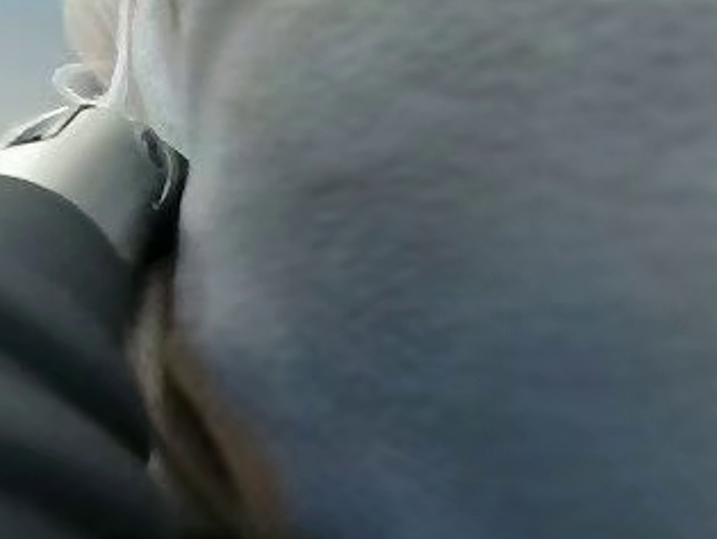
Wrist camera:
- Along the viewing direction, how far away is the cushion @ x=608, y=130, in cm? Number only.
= 5.6
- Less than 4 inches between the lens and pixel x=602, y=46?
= Yep
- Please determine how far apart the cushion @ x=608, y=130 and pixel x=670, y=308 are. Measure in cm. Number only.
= 1.5
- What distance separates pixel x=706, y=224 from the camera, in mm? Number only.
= 56
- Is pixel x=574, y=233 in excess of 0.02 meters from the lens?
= Yep
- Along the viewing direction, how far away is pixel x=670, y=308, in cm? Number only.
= 5.7
